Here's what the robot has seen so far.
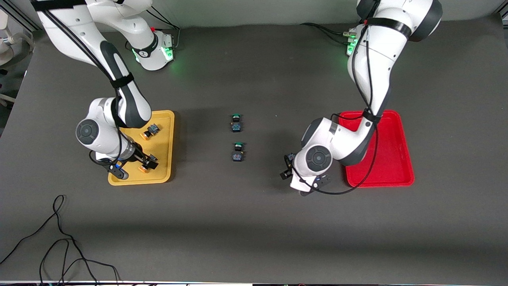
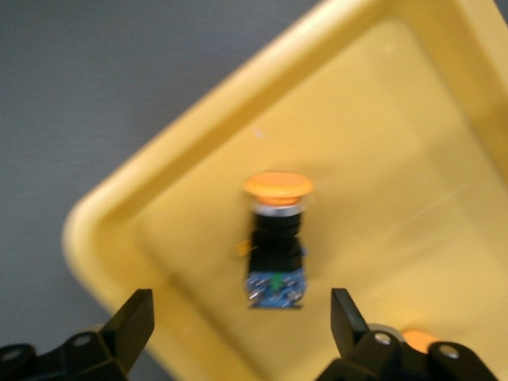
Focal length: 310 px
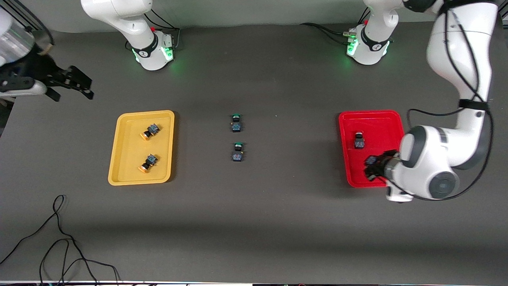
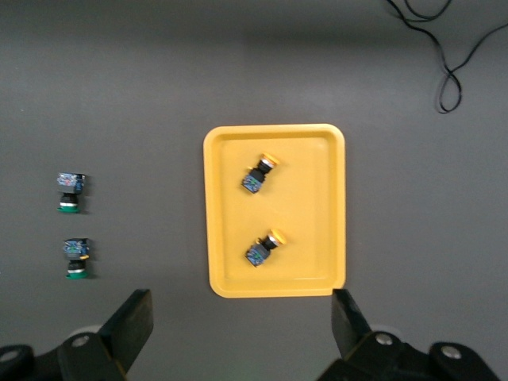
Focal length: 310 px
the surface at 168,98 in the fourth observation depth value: 602 millimeters
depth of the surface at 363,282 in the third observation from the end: 210 millimeters
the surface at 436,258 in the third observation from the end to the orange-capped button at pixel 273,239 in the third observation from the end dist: 118 millimeters
